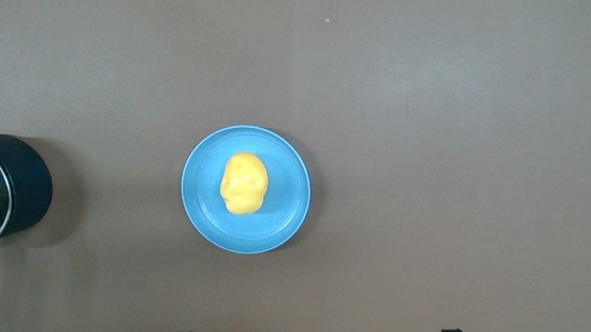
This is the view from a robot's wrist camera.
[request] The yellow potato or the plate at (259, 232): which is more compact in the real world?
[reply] the yellow potato
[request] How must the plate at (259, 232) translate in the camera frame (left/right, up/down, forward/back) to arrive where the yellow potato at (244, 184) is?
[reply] left: 0.010 metres, up: 0.075 metres, back: 0.056 metres
